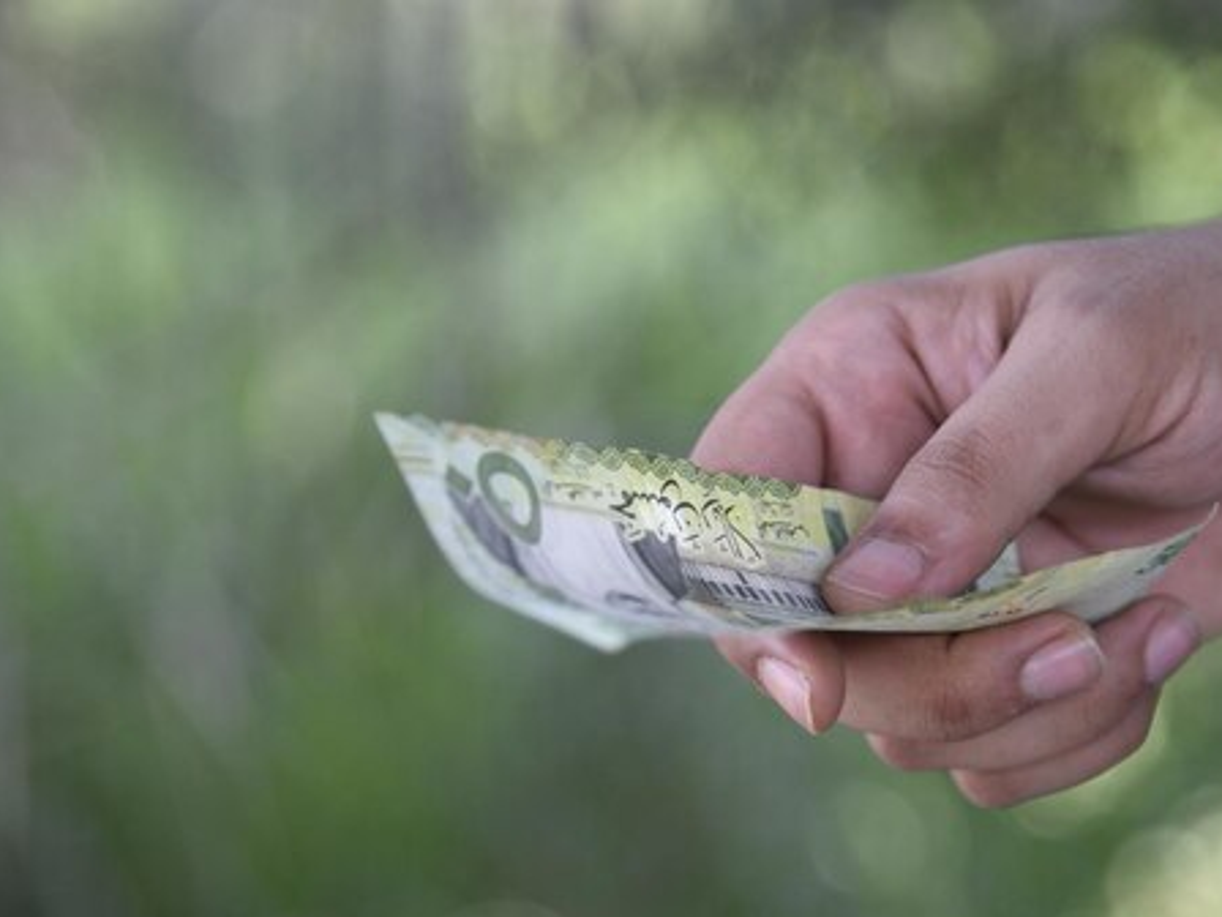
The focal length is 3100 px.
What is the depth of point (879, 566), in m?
0.58
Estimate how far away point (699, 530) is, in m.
0.57
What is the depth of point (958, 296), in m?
0.68
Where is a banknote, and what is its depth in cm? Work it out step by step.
Location: (688, 544)
Opposite edges: (418, 503), (1130, 601)
Size in the image = √((1130 − 418)² + (601 − 503)²) = 719 px
Physical size ≈ 13.5 cm
Depth = focal length × physical size ÷ size in the image = 3100 × 13.5 ÷ 719 = 58.2 cm
